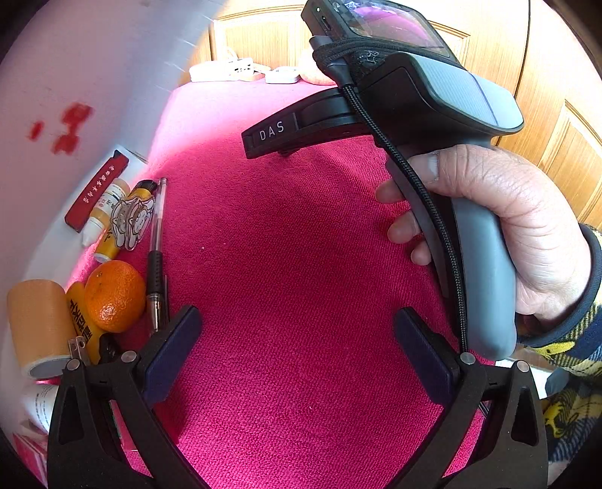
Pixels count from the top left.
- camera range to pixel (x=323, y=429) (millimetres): 80
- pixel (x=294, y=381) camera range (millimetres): 95
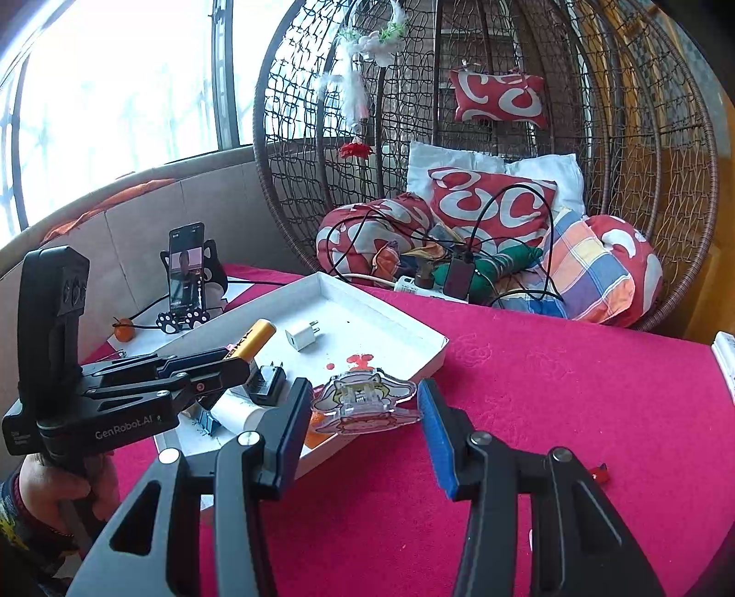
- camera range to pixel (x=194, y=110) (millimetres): 594
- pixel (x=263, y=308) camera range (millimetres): 405
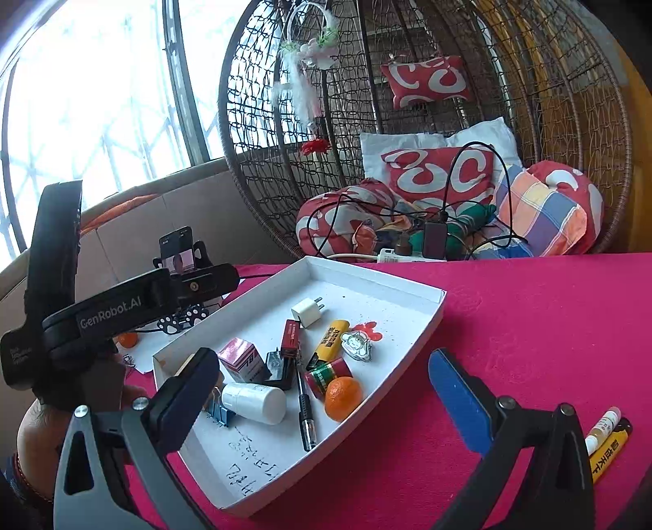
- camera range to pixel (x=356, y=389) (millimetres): 187
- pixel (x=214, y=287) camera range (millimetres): 128
